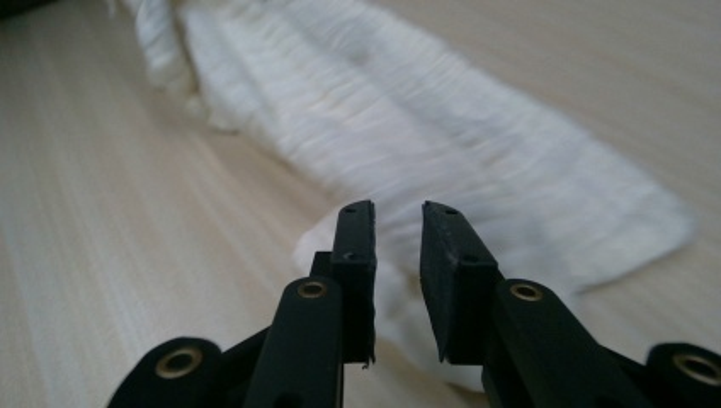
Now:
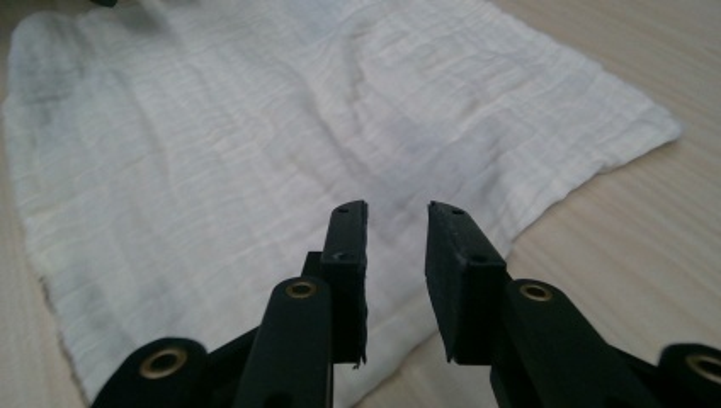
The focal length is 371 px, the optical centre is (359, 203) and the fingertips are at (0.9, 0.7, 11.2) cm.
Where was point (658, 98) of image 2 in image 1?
[663, 176]
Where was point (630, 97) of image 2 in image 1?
[626, 178]
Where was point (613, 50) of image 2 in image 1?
[604, 108]
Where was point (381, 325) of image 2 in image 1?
out of view
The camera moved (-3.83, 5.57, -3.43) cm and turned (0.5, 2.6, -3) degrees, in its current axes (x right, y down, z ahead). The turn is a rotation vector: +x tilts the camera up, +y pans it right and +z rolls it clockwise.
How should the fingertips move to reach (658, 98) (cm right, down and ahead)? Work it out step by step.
Match in image 1: (663, 176)
Lens distortion: small
Corrected for the turn = (663, 176) rotated by (-0.5, -2.6, 3) degrees = (637, 195)
Parallax in y = 195 - 98 = 97 px
Pixels from centre = 195 - 203 = -8 px
Depth = (focal length * move down - pixels from centre * move ahead) / parallax = (371 * 5.57 - (-8) * (-3.43)) / 97 = (2066.47 - 27.44) / 97 = 2039.03 / 97 = 21.0 cm
Right of the camera ~ 17.1 cm
Down from the camera ~ -6.0 cm
Offset = (right, down, depth) - fingertips = (17.1, -6.0, 21.0) - (0.9, 0.7, 11.2) = (16.2, -6.7, 9.8) cm
Between the fingers? no
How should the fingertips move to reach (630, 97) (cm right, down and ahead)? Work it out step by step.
Match in image 1: (626, 178)
Lens distortion: small
Corrected for the turn = (626, 178) rotated by (-0.5, -2.6, 3) degrees = (602, 195)
Parallax in y = 195 - 97 = 98 px
Pixels from centre = 195 - 203 = -8 px
Depth = (focal length * move down - pixels from centre * move ahead) / parallax = (371 * 5.57 - (-8) * (-3.43)) / 98 = (2066.47 - 27.44) / 98 = 2039.03 / 98 = 20.8 cm
Right of the camera = (x - centre x) * depth / focal length = (630 - 359) * 20.8 / 371 = 15.2 cm
Down from the camera = (y - centre y) * depth / focal length = (97 - 203) * 20.8 / 371 = -5.9 cm
Offset = (right, down, depth) - fingertips = (15.2, -5.9, 20.8) - (0.9, 0.7, 11.2) = (14.3, -6.6, 9.6) cm
Between the fingers? no
